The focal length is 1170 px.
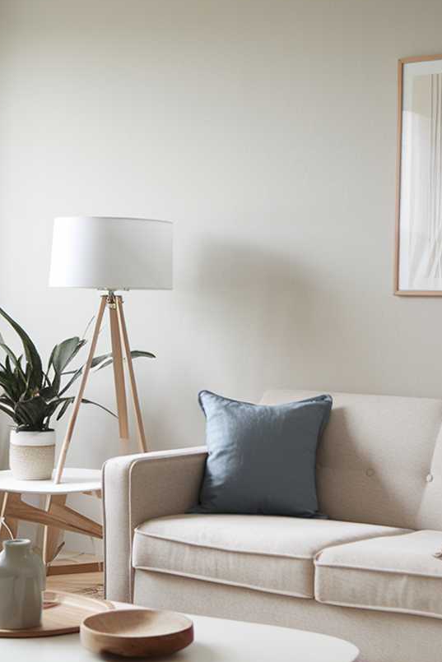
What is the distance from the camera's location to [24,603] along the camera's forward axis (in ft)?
7.99

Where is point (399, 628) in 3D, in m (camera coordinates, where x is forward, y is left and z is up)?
(2.98, -0.46, -0.77)

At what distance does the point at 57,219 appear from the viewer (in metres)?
4.27

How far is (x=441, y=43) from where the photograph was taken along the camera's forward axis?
3925mm

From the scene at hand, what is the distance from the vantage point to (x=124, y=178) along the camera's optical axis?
189 inches

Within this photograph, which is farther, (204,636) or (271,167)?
(271,167)

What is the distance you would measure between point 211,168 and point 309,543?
182 cm

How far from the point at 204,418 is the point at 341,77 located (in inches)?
54.6

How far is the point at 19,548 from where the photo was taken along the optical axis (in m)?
2.46

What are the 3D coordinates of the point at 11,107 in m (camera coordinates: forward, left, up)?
(5.17, 0.91, 0.98)

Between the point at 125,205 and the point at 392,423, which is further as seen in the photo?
the point at 125,205

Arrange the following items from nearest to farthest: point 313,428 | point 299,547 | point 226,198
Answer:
point 299,547 → point 313,428 → point 226,198

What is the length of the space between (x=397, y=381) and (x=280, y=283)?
61cm

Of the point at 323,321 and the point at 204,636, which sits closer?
the point at 204,636

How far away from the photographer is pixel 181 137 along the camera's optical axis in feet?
15.1

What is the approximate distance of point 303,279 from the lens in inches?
168

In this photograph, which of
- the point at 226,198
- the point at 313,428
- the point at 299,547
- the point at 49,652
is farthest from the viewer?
the point at 226,198

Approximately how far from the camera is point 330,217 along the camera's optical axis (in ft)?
13.8

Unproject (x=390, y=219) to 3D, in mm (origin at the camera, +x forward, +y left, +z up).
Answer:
(4037, -586, 383)

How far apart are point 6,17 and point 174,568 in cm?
285

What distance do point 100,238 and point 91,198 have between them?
812mm

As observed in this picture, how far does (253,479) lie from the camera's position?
12.0 ft

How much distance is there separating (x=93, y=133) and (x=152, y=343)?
921mm
